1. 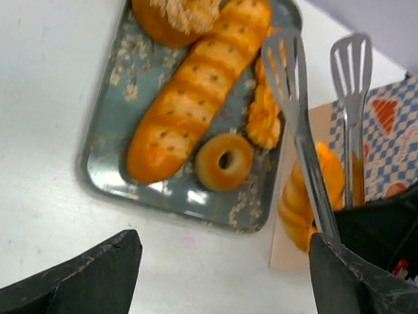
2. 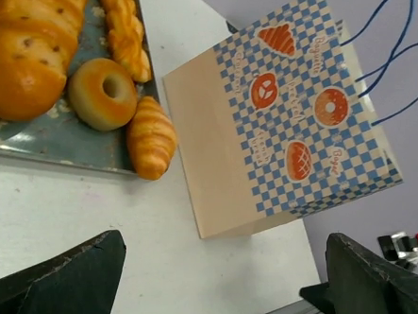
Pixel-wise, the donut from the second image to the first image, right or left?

Right

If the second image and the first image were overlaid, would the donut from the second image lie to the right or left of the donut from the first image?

Left

